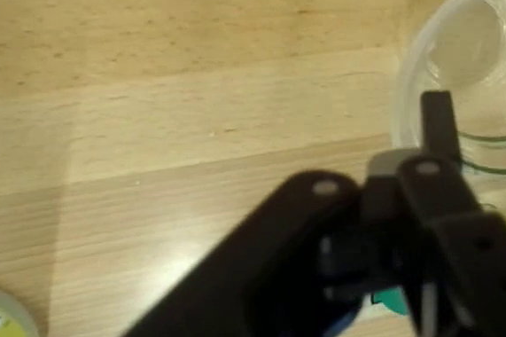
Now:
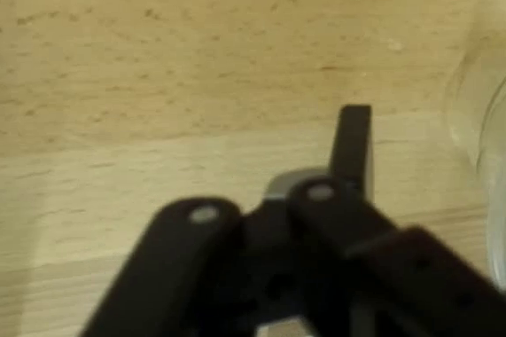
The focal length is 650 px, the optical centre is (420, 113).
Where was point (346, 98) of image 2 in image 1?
[320, 37]
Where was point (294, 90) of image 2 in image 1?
[276, 31]
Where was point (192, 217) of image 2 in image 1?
on the gripper
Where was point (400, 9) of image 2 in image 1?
out of view
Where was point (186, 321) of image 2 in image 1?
on the gripper
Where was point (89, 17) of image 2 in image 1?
out of view
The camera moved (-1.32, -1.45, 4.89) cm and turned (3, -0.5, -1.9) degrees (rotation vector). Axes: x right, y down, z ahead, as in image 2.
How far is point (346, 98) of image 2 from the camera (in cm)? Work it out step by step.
Match in image 1: (320, 37)
Lens distortion: small
Corrected for the turn = (320, 37) rotated by (-3, 0.5, 1.9) degrees = (328, 68)
Disparity in y = 68 - 98 = -30 px
Pixels from centre = 68 - 113 = -45 px
Depth = (focal length × move down - pixels from centre × move ahead) / disparity = (650 × (-1.45) - (-45) × 4.89) / (-30) = (-942.5 - (-220.05)) / (-30) = -722.45 / (-30) = 24.1 cm
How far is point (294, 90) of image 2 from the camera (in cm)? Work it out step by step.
Match in image 1: (276, 31)
Lens distortion: small
Corrected for the turn = (276, 31) rotated by (-3, 0.5, 1.9) degrees = (285, 61)
Disparity in y = 61 - 90 = -29 px
Pixels from centre = 61 - 113 = -52 px
Depth = (focal length × move down - pixels from centre × move ahead) / disparity = (650 × (-1.45) - (-52) × 4.89) / (-29) = (-942.5 - (-254.28)) / (-29) = -688.22 / (-29) = 23.7 cm
